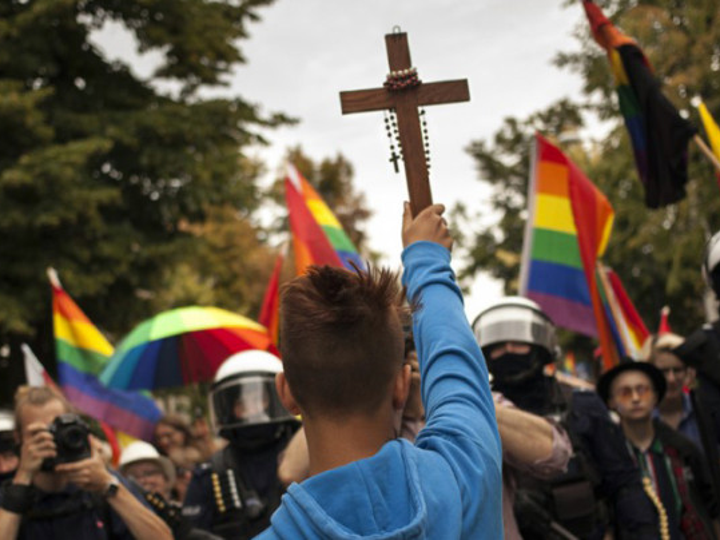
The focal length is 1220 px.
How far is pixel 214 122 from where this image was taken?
19576 millimetres

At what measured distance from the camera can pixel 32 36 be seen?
1809 centimetres

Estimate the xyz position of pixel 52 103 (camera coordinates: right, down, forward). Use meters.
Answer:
(-4.65, -2.52, 18.62)

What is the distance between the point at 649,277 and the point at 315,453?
22.2 metres

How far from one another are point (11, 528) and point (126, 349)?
5.55m

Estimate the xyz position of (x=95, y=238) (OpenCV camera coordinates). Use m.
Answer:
(-3.89, -0.46, 18.06)

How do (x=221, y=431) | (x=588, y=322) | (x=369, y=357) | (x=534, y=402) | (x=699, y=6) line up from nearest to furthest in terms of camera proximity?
(x=369, y=357), (x=534, y=402), (x=221, y=431), (x=588, y=322), (x=699, y=6)

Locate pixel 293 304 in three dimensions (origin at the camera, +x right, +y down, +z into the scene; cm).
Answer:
(-13, 7, 242)

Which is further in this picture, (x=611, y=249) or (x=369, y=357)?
(x=611, y=249)

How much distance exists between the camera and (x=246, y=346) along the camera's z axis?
33.5 ft

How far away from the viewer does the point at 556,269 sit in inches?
381

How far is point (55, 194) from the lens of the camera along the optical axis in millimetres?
16969

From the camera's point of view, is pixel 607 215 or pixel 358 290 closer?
pixel 358 290

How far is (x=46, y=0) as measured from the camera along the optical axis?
700 inches

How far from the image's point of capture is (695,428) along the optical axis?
8.26 meters

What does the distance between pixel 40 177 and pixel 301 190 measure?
7.17 metres

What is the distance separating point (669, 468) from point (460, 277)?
27.2 meters

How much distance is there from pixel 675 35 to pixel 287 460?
13.8 metres

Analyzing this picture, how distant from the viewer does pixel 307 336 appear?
2.40 m

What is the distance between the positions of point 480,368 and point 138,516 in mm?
2977

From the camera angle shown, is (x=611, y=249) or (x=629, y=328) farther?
(x=611, y=249)

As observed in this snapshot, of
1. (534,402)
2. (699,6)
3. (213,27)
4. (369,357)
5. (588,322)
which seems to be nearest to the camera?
(369,357)

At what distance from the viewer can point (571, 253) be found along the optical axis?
9.77 m
